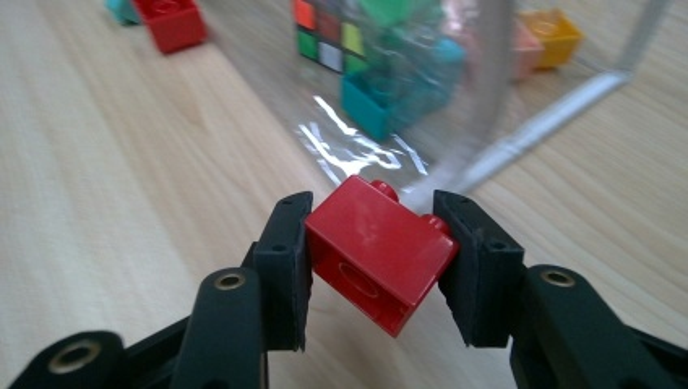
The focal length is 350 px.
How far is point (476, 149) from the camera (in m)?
0.126
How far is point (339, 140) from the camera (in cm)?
18.1
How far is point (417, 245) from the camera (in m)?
0.075
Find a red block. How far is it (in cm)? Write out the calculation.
Location: (383, 248)
Edges: (318, 207), (430, 288)
Size in the image = √((430 - 318)² + (288 - 207)²) = 138 px
Actual size ≈ 2.9 cm
Depth = focal length × actual size / size in the image = 350 × 2.9 / 138 = 7.4 cm
